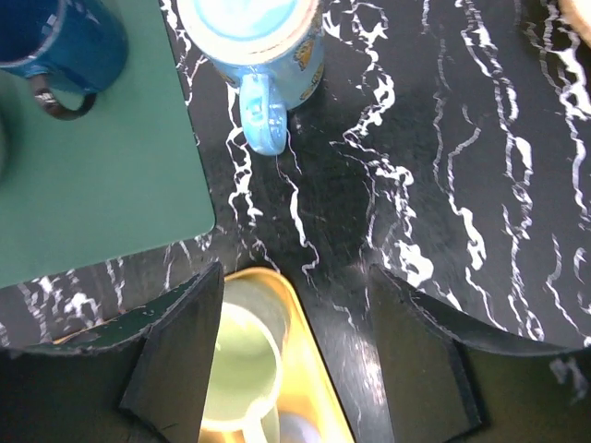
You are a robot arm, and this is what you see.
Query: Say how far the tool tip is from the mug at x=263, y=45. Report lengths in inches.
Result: 5.3
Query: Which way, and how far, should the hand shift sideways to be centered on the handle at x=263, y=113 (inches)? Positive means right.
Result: -0.8
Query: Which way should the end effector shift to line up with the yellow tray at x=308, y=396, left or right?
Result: right
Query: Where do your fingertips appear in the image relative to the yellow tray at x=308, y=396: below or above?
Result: above
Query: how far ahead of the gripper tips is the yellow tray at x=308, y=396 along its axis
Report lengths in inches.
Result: 0.4
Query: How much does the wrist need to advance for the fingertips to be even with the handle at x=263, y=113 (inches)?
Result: 4.7
